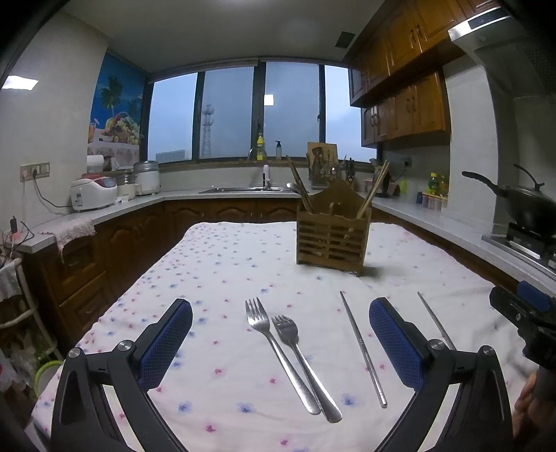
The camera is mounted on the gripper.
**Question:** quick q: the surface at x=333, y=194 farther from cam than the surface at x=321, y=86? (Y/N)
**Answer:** N

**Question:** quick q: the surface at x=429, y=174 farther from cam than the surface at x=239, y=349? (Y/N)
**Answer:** Y

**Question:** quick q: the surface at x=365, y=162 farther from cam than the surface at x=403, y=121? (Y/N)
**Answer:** Y

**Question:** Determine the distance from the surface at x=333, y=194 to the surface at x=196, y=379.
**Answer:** 42.9 centimetres

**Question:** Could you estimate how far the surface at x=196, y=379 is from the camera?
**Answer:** 17.4 centimetres

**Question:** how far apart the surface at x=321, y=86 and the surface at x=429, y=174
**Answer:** 143.2 centimetres

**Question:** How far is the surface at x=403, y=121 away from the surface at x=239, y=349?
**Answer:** 156.5 centimetres

